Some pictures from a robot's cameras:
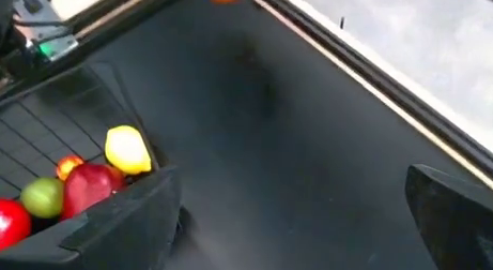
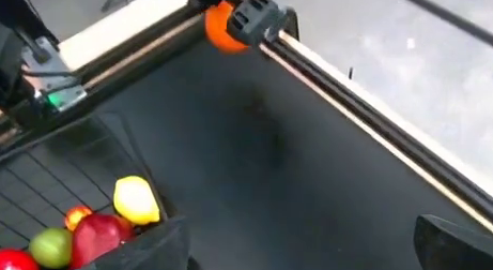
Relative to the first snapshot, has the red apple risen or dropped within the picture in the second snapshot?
dropped
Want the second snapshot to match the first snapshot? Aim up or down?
down
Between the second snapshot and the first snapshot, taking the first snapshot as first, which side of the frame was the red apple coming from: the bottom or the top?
the top
